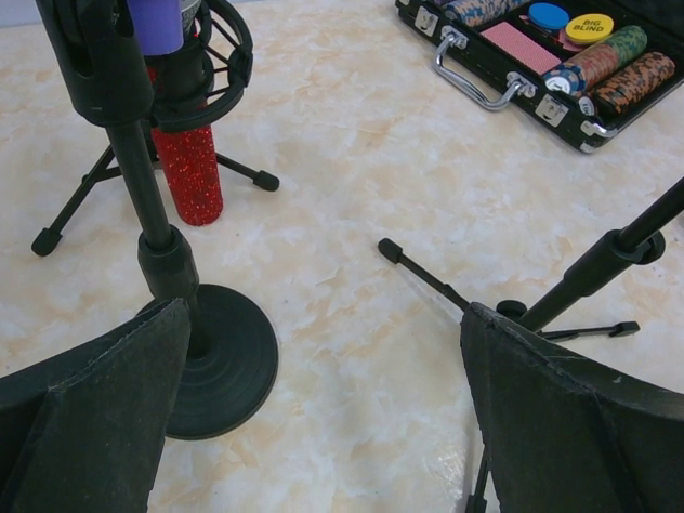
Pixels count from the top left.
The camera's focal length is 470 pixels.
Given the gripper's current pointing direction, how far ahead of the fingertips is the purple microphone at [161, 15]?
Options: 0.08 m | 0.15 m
0.08 m
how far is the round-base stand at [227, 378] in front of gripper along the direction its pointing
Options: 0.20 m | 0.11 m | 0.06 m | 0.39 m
0.06 m
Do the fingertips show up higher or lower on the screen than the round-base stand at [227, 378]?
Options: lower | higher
higher
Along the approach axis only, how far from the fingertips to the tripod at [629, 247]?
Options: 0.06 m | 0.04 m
0.06 m
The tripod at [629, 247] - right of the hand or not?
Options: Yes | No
Yes
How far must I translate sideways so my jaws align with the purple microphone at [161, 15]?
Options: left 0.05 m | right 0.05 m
left 0.05 m
